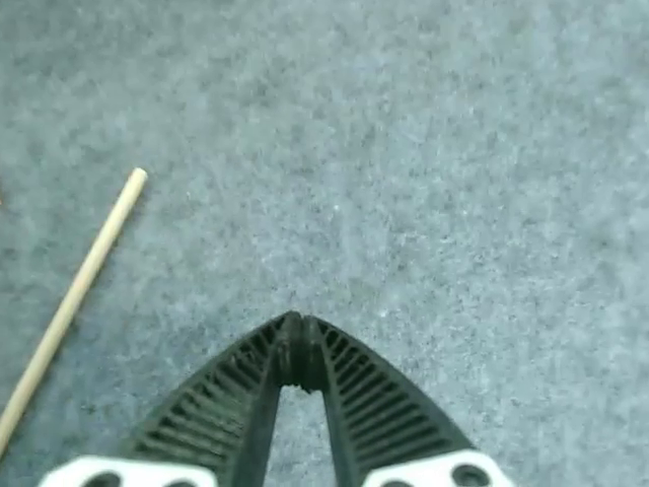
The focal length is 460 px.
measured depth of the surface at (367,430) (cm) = 9
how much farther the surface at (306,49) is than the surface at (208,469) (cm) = 12
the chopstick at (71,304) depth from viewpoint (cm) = 17
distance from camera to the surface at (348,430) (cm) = 9
